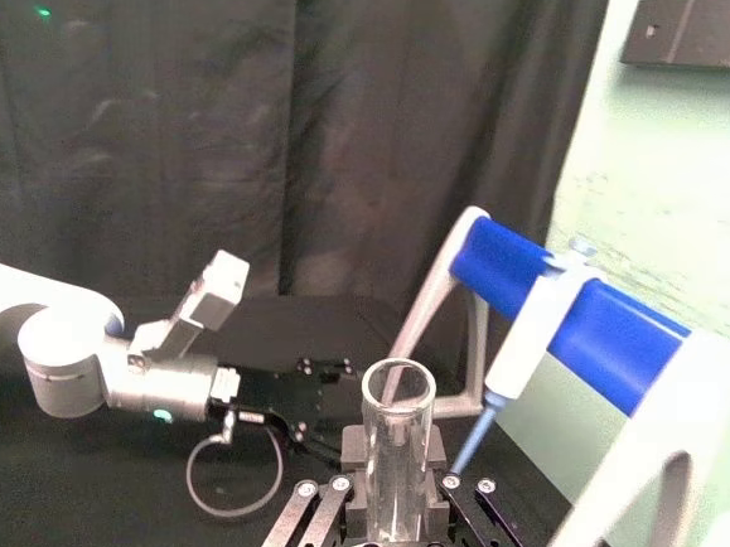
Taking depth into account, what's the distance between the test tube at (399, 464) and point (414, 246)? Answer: Roughly 77.1 cm.
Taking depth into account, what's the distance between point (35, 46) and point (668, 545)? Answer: Roughly 85.5 cm.
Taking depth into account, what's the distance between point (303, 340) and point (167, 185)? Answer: Roughly 31.0 cm.
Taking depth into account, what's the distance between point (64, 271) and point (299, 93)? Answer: Roughly 45.4 cm.
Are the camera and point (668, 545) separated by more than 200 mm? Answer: Yes.
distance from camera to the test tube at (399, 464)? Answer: Roughly 15.3 cm.
